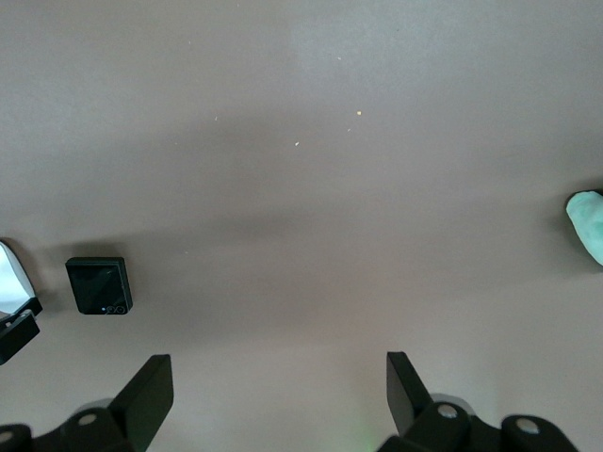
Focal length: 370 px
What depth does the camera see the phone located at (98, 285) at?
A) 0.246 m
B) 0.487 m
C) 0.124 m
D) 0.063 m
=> B
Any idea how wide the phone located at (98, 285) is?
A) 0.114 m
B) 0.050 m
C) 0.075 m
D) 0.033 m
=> C
